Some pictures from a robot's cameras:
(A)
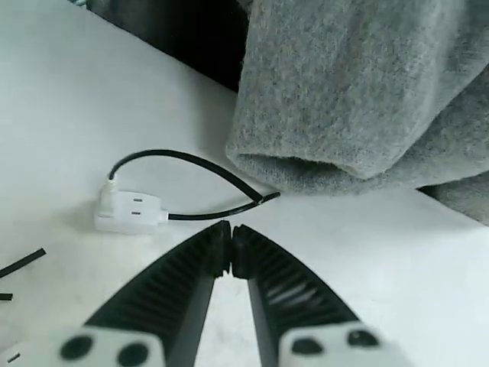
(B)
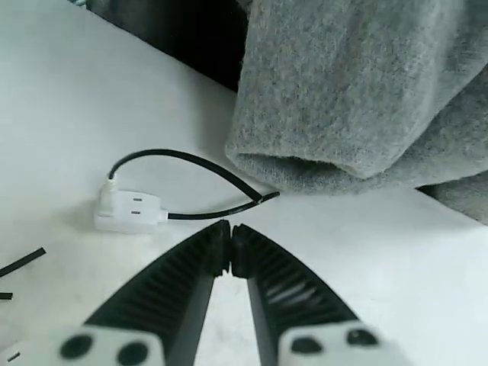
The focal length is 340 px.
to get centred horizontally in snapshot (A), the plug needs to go right.
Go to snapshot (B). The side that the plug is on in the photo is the left.
